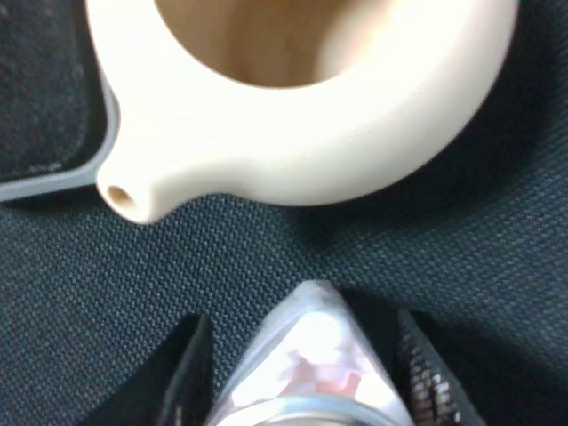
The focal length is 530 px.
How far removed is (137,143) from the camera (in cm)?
9.8

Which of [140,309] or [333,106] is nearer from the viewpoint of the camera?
[333,106]

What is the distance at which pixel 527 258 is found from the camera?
14.5 centimetres

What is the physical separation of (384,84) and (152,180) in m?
0.045

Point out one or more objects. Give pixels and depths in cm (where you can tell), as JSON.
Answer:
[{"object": "small clear glass bottle", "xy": [311, 341]}, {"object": "teapot", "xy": [293, 107], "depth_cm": 9.5}]

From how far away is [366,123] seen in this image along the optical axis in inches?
3.81

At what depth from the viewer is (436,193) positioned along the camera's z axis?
0.148 m

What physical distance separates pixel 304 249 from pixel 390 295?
2.7 cm

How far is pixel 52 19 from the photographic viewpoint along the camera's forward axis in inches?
5.15

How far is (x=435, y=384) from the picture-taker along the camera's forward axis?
8.9 cm

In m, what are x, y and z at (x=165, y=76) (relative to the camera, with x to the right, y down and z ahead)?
(-0.021, -0.025, 0.098)

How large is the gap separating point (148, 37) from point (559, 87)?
108mm

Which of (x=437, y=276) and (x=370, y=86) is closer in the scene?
(x=370, y=86)

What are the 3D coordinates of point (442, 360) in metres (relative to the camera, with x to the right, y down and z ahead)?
(0.026, 0.024, 0.088)

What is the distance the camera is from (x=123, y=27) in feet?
0.327

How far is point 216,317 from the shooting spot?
155 millimetres

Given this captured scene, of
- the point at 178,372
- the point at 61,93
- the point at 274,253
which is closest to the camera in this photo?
the point at 178,372
